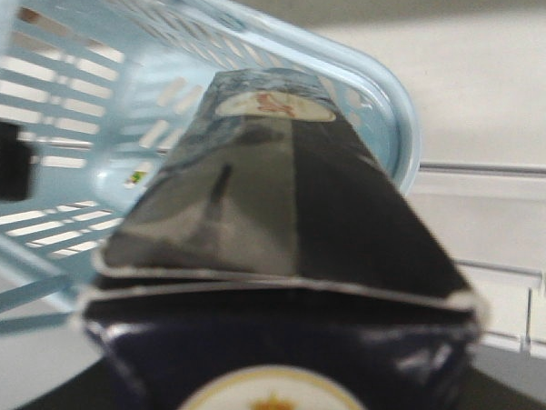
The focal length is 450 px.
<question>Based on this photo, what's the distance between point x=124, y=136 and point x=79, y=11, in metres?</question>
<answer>Approximately 0.115 metres.</answer>
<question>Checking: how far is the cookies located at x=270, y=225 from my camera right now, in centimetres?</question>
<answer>Approximately 7.2 centimetres.</answer>
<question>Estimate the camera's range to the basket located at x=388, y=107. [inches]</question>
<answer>Approximately 8.8 inches.</answer>
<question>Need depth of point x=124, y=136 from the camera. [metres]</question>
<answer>Approximately 0.418 metres.</answer>
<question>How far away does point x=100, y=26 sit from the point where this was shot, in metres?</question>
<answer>Approximately 0.357 metres.</answer>
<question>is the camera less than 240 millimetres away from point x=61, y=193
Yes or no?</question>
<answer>No.</answer>
